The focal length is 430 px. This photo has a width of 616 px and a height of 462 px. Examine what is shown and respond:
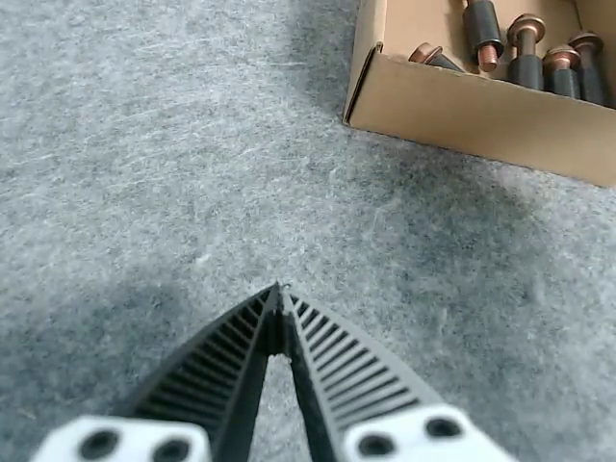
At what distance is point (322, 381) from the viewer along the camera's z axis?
90mm

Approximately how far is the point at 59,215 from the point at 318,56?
0.15 meters

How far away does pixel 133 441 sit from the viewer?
7.0 cm

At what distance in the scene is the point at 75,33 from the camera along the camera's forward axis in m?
0.22

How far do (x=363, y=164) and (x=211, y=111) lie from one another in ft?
0.26

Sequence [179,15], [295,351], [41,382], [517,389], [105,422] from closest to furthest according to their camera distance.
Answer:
[105,422]
[295,351]
[41,382]
[517,389]
[179,15]

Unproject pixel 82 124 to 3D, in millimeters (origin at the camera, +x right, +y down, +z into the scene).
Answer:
(-102, -49, 197)

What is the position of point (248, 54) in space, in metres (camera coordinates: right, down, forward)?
(-0.032, -0.094, 0.229)

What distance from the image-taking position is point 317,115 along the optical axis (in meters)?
0.22

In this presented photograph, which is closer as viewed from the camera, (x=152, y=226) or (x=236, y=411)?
(x=236, y=411)

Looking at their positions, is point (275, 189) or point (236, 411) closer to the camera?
point (236, 411)

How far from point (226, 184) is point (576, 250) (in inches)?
6.49

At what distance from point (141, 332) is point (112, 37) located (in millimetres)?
154

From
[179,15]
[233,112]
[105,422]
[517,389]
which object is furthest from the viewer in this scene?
[179,15]

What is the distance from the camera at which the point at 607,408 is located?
0.17 m

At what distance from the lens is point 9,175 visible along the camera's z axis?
0.18 metres

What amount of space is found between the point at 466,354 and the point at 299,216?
0.09 m

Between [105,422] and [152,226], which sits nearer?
[105,422]

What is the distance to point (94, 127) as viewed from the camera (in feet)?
0.65

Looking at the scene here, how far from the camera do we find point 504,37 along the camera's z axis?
259mm

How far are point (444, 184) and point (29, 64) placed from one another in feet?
0.68

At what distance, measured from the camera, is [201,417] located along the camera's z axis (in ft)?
0.27

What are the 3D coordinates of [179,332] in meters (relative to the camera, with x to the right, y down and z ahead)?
(-0.048, 0.038, 0.163)
